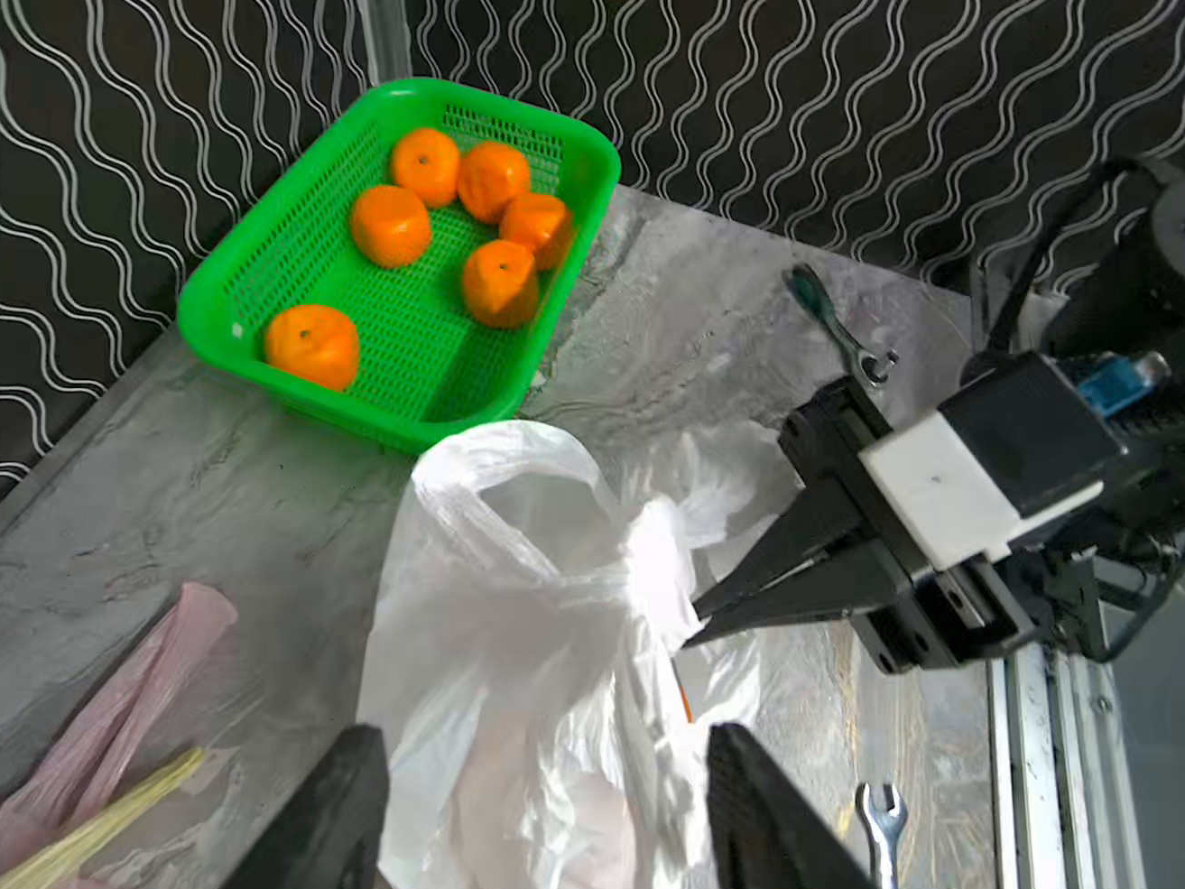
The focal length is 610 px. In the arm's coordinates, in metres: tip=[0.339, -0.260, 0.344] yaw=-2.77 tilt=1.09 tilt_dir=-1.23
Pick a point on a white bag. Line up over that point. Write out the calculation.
White bag: pixel (543, 810)
Spot straight below the gripper: (532, 827)
Offset right in the image: about 0.004 m
Offset up in the image: about 0.005 m
Image right, in the arm's axes = (cos(yaw), sin(yaw)) = (cos(-2.77), sin(-2.77)) = (-0.932, -0.363)
Image up, in the arm's axes = (-sin(yaw), cos(yaw)) = (0.363, -0.932)
Move = offset right * image right + offset up * image up = 0.004 * (-0.932, -0.363) + 0.005 * (0.363, -0.932) = (-0.002, -0.006) m
Target = tip + move = (0.339, -0.260) + (-0.002, -0.006) = (0.337, -0.266) m
Length of the move = sqrt((-0.002)^2 + (-0.006)^2) = 0.006 m
Already lined up (within 0.02 m)? 0.006 < 0.02, so yes
